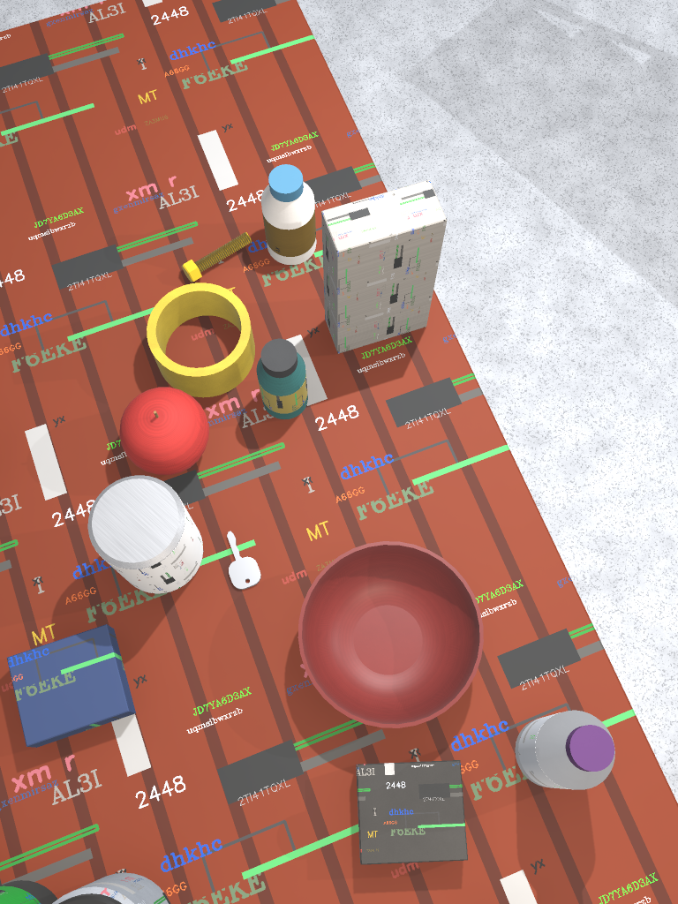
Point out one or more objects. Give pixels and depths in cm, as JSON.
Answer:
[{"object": "box", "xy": [380, 264], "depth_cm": 74.3}]

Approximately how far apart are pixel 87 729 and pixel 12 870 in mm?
117

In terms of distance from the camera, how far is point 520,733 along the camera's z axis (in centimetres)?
76.1

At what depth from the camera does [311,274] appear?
903mm

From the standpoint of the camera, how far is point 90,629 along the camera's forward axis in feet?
2.51

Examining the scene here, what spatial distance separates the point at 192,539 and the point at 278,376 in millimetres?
151

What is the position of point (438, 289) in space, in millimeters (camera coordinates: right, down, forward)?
(172, -282, 1618)

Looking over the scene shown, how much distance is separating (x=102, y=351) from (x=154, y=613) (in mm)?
253

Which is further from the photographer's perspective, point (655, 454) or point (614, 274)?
point (614, 274)

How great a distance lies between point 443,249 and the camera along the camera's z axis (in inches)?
64.71

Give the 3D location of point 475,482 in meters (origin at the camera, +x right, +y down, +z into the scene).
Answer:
(0.122, 0.027, 0.835)

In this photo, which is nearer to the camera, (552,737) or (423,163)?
(552,737)

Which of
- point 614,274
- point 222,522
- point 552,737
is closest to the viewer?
point 552,737

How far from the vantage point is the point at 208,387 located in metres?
0.84

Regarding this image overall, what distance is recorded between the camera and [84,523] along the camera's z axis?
823 mm

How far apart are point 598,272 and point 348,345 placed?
2.982 feet

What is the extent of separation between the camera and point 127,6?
1.01 metres

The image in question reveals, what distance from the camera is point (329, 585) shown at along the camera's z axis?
0.78 metres
